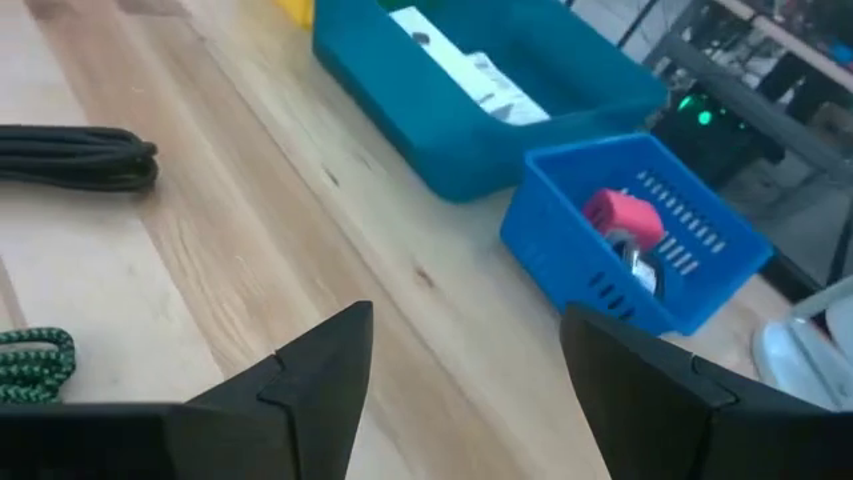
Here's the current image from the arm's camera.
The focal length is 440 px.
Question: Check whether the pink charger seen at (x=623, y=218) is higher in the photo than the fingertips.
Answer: Yes.

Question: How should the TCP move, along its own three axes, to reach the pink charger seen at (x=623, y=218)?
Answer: In the gripper's frame, the offset from the fingertips to the pink charger seen at (x=623, y=218) is 11.2 centimetres to the right, 2.5 centimetres down and 16.6 centimetres forward.

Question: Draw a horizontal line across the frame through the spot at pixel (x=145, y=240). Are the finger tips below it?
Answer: Yes.

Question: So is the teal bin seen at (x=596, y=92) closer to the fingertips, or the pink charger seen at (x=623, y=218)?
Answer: When the teal bin seen at (x=596, y=92) and the pink charger seen at (x=623, y=218) are compared by distance to the fingertips, the closer is the pink charger.

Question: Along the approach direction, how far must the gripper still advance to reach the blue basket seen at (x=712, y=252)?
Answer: Measured along the approach axis, the fingertips are short of the blue basket seen at (x=712, y=252) by 17.8 centimetres.

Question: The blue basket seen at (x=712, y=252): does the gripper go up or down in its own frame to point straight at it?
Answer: To aim directly at the blue basket seen at (x=712, y=252), the end effector must shift, in its own frame, down.

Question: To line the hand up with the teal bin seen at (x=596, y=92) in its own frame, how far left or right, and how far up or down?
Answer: The in-plane displacement from the gripper axis to the teal bin seen at (x=596, y=92) amounts to 14.9 centimetres to the right and 4.6 centimetres up.

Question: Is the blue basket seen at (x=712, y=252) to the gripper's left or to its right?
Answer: To grasp the blue basket seen at (x=712, y=252), the jaws have to slide right.

